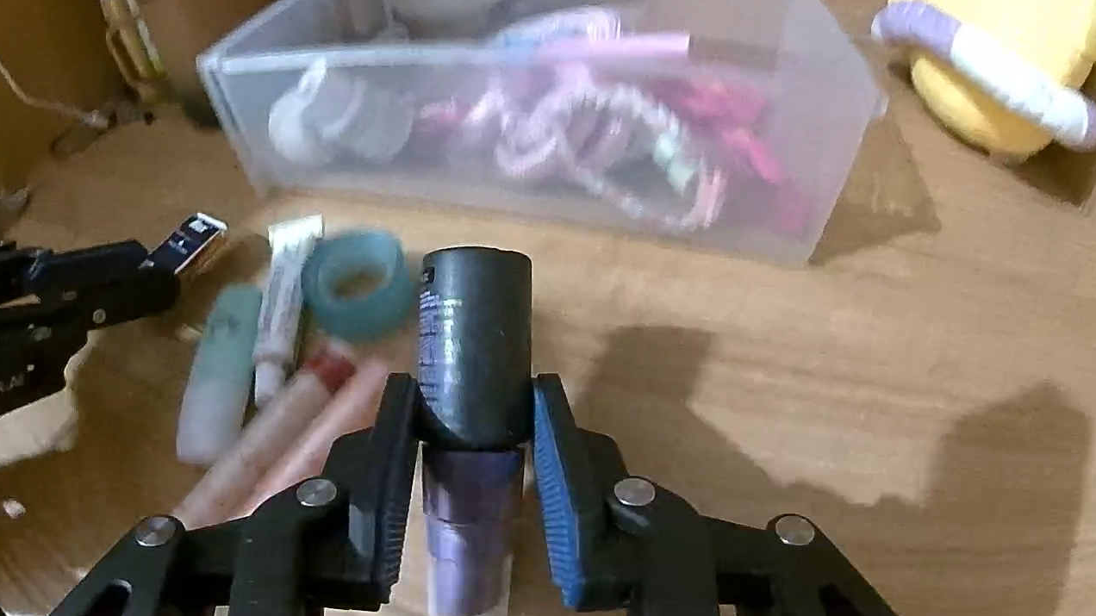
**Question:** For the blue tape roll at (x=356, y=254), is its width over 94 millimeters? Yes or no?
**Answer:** No

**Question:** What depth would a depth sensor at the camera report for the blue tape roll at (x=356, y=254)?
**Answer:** Roughly 194 millimeters

